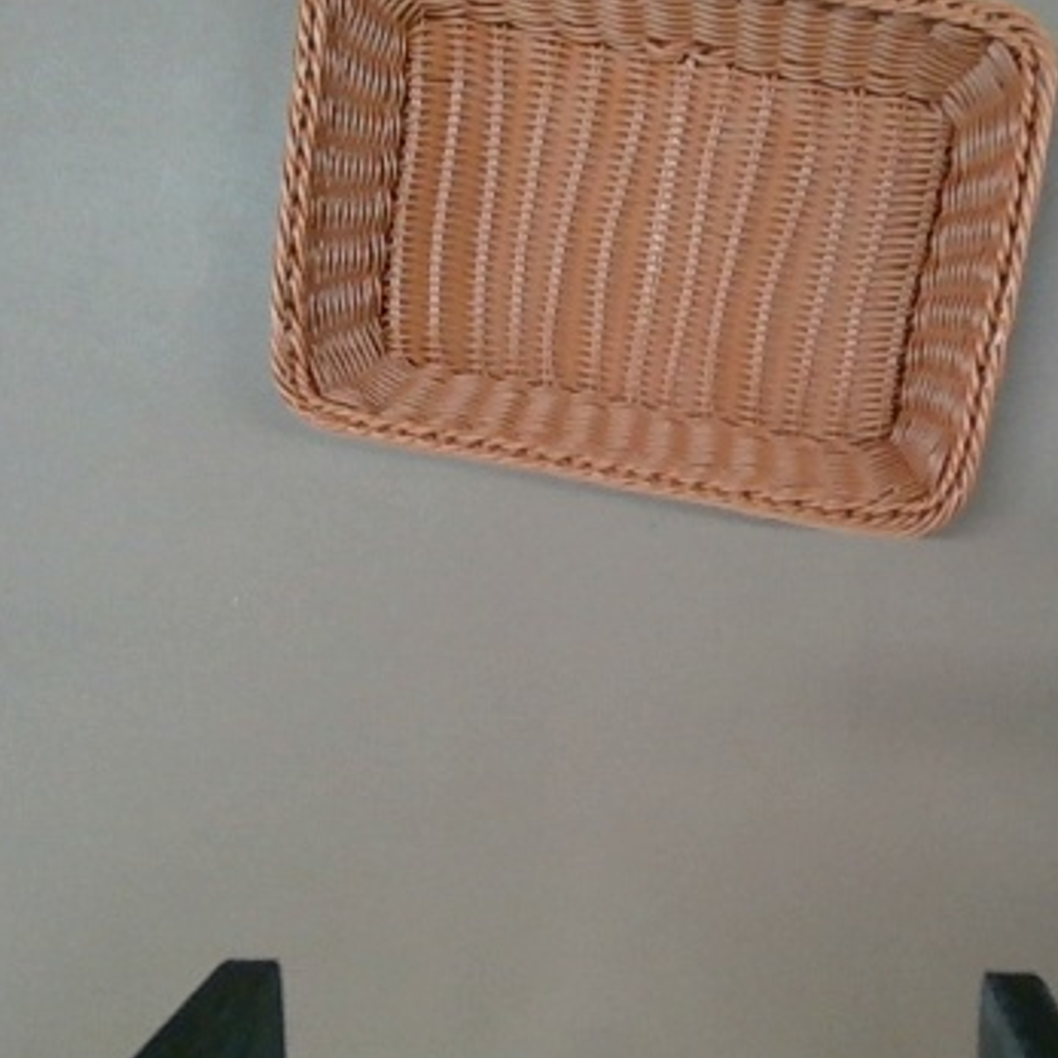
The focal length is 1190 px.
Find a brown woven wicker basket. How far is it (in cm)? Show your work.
Position in the image: (654, 211)
Edge pixels: (292, 145), (1017, 282)
Apparent size = sqrt((1017 - 292)^2 + (282 - 145)^2) = 738 px
Actual size ≈ 33.9 cm
Distance from the camera = focal length * actual size / apparent size = 1190 * 33.9 / 738 = 54.7 cm
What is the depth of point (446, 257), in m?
0.60
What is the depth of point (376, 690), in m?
0.66
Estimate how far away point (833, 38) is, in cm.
54.7
